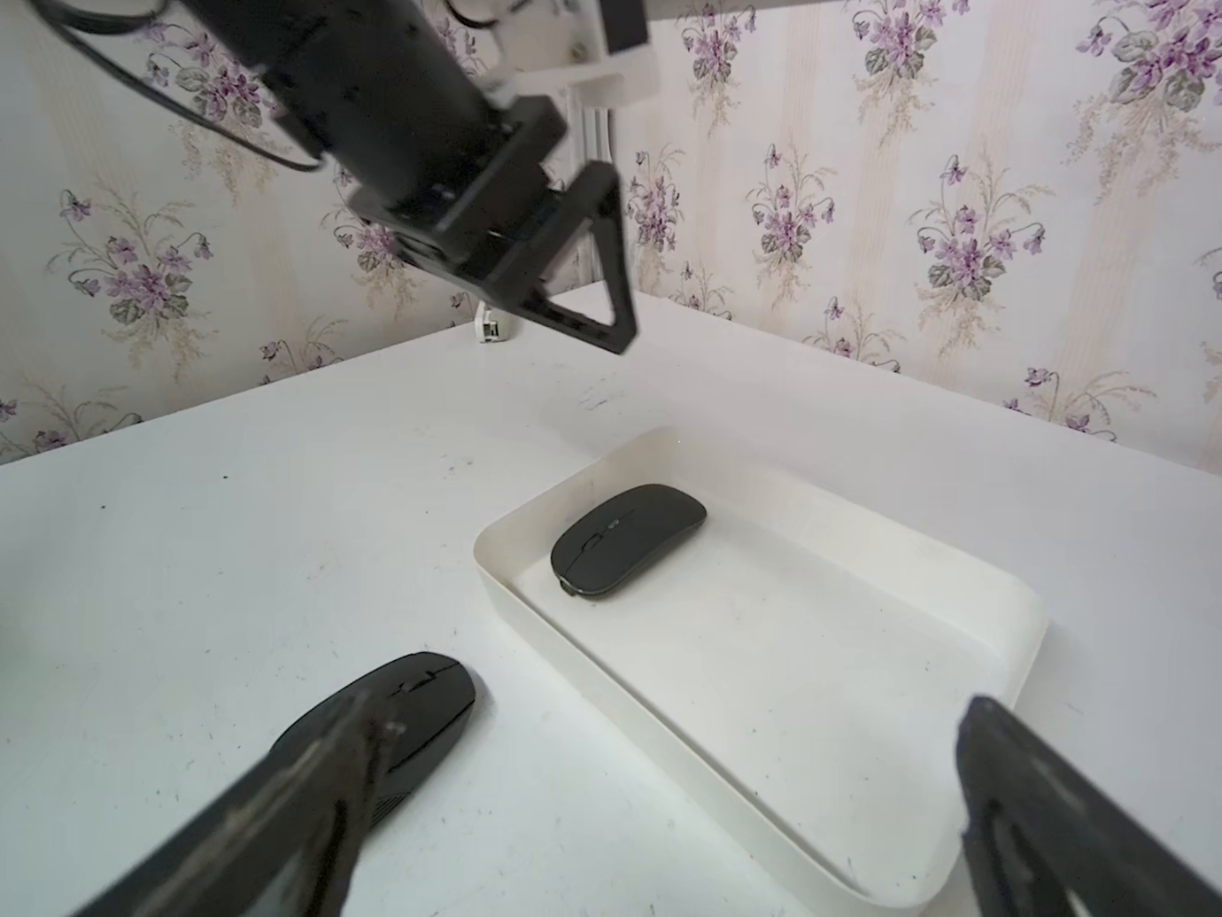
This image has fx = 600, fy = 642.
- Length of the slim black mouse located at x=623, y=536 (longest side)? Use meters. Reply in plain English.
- At its longest, the slim black mouse located at x=623, y=536 measures roughly 0.105 m.
